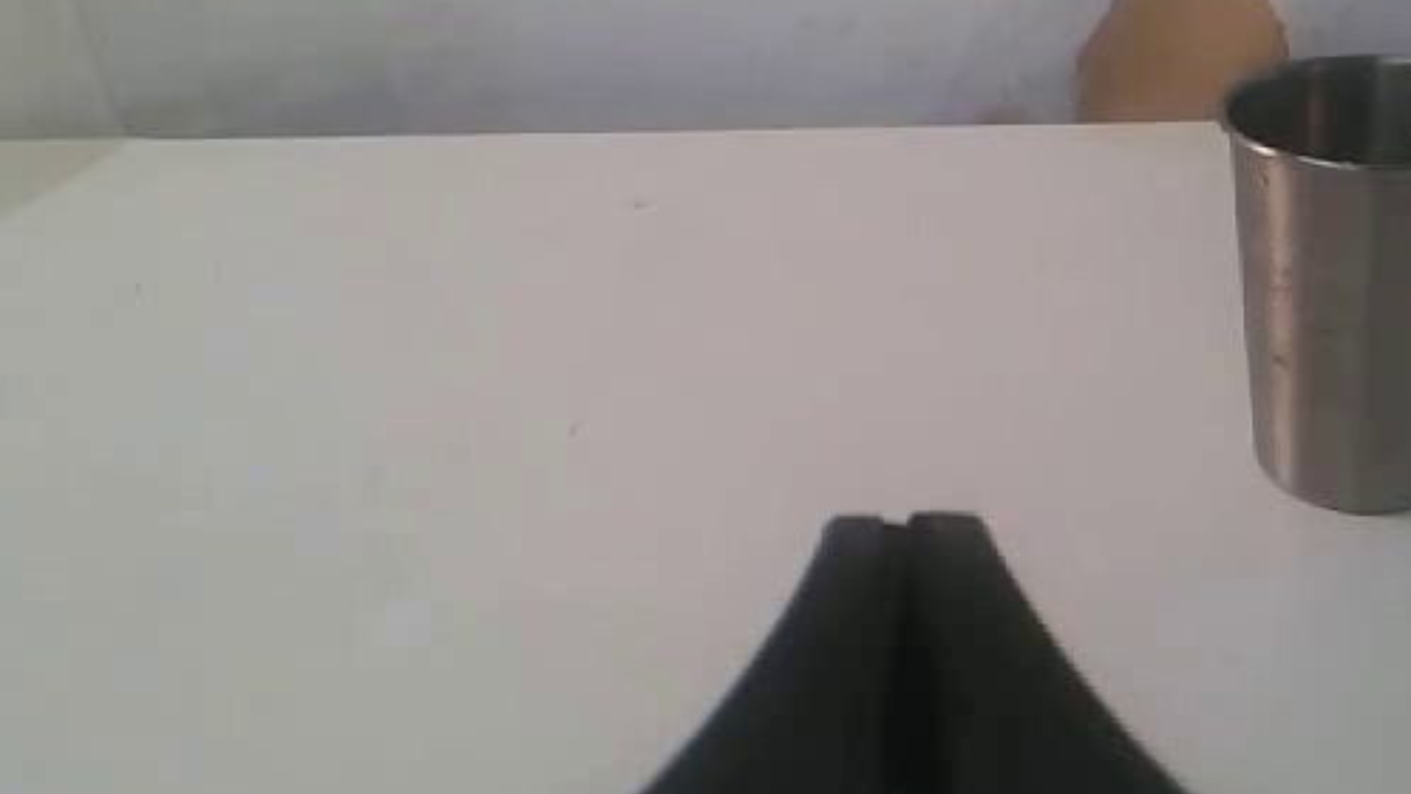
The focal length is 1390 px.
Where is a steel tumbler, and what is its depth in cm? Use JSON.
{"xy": [1372, 284], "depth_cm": 38.9}
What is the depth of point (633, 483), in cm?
46.8
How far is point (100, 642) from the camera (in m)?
0.417
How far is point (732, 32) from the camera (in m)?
0.768
